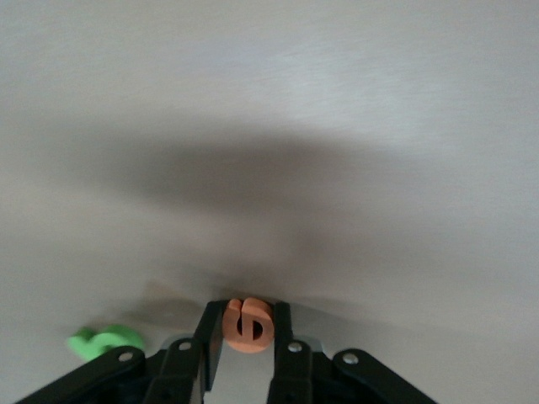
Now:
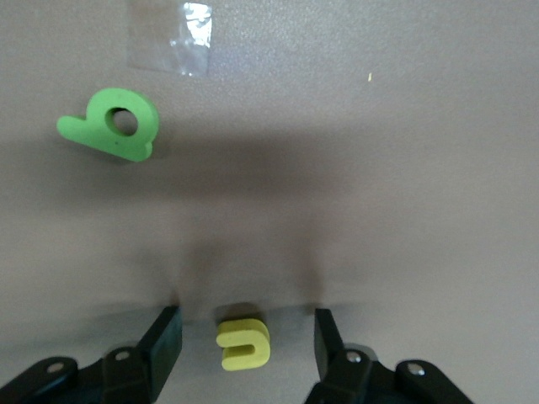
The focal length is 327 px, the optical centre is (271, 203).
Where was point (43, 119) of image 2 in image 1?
[60, 319]
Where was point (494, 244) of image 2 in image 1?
out of view
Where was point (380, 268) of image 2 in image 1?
out of view
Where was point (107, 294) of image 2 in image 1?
out of view
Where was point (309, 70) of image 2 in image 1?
[257, 364]
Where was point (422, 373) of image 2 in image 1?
on the gripper
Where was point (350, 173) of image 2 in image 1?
out of view
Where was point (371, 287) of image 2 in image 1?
out of view
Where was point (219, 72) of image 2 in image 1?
hidden
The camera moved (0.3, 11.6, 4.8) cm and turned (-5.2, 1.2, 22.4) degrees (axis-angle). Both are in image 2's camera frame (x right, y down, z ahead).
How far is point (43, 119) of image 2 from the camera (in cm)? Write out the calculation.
Same point in image 1: (60, 319)
Lens distortion: small
Corrected for the turn = (60, 319) rotated by (5.2, -1.2, -22.4) degrees = (112, 359)
Parallax in y = 359 - 119 = 240 px
Pixels from centre = 359 - 203 = 156 px
Depth = (focal length * move down - pixels from centre * move ahead) / parallax = (327 * 11.6 - 156 * 4.8) / 240 = (3793.2 - 748.8) / 240 = 3044.4 / 240 = 12.7 cm
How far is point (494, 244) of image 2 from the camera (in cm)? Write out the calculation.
Same point in image 1: out of view, so can't triangulate
Depth ~ 15.3 cm
